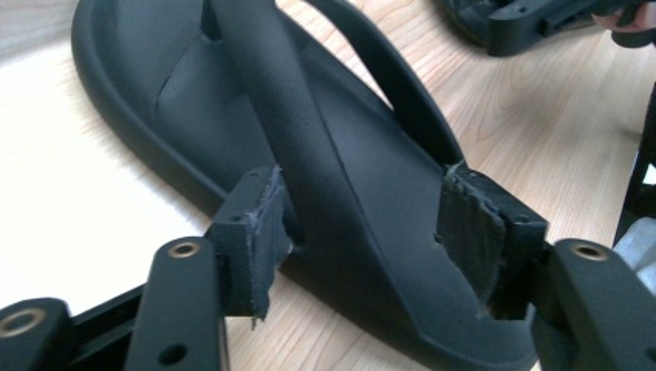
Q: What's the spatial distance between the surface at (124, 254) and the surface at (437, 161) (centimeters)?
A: 15.5
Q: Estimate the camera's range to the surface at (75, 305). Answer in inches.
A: 5.0
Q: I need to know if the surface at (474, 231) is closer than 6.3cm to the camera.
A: No.
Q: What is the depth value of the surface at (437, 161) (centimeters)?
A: 18.1
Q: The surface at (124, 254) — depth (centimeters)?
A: 13.9
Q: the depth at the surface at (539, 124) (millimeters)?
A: 271
